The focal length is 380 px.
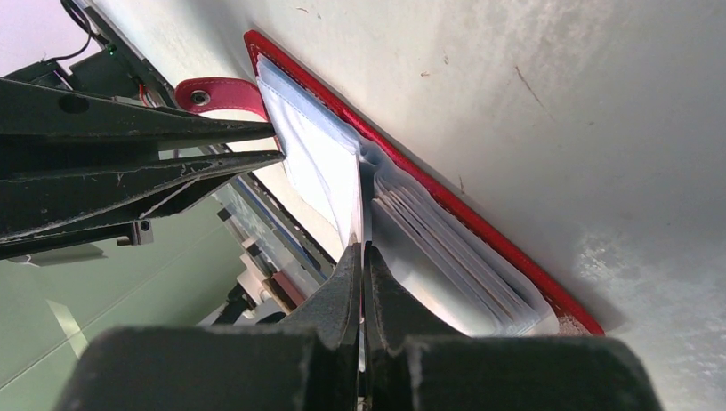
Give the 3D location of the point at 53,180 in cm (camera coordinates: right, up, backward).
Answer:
(-11.6, 1.0, -14.4)

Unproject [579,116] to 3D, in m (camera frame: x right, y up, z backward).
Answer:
(0.038, 0.016, -0.067)

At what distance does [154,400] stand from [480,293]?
0.091m

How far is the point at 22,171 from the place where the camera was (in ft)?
0.498

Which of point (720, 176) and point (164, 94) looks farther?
point (164, 94)

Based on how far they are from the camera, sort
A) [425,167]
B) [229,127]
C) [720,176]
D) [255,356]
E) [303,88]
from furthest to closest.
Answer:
[229,127]
[303,88]
[425,167]
[720,176]
[255,356]

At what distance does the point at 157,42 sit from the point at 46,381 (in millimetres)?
1917

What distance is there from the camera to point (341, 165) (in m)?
0.145

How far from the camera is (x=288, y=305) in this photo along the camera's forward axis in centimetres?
74.4

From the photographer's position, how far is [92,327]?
163.9cm

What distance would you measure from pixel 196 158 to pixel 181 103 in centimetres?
4.9

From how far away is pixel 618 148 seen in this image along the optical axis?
6.5 cm

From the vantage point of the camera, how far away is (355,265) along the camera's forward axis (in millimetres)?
116

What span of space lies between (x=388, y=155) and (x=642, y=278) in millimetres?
75

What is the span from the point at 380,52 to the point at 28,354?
6.722ft

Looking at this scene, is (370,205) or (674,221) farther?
(370,205)

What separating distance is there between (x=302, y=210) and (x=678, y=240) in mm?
249

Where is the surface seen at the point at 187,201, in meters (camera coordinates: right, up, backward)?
(-0.095, 0.002, -0.208)

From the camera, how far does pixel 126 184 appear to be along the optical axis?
0.515 feet

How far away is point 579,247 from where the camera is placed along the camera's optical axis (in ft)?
0.285

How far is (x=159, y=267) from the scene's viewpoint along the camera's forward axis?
172.4 centimetres

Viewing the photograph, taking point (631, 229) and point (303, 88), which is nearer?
point (631, 229)

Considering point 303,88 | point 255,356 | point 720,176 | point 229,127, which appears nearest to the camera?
point 255,356
